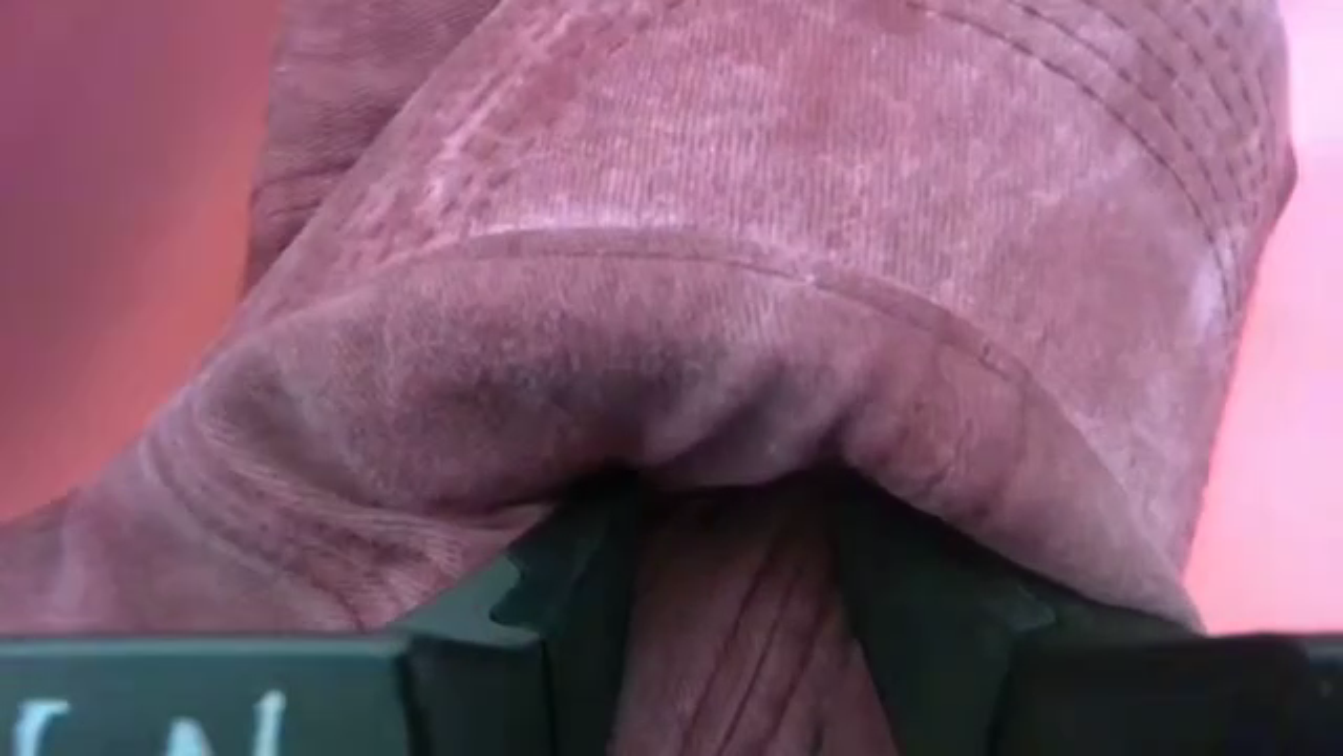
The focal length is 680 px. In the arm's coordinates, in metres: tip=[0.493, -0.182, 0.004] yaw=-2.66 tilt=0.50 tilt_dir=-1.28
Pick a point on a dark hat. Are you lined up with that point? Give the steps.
Dark hat: at (733, 274)
Spot straight below the gripper: (740, 503)
Gap right in the picture ≈ -0.008 m
Gap up in the picture ≈ 0.026 m
Picture right, in the arm's axes = (cos(yaw), sin(yaw)) = (cos(-2.66), sin(-2.66)) = (-0.886, -0.463)
Picture up, in the arm's axes = (-sin(yaw), cos(yaw)) = (0.463, -0.886)
Move = gap right × picture right + gap up × picture up = -0.008 × (-0.886, -0.463) + 0.026 × (0.463, -0.886) = (0.019, -0.019) m
Goal = tip + move = (0.493, -0.182) + (0.019, -0.019) = (0.512, -0.201) m
Length of the move = √(0.019² + (-0.019)²) = 0.027 m
Lined up (within 0.02 m)? 0.027 ≥ 0.02, so no
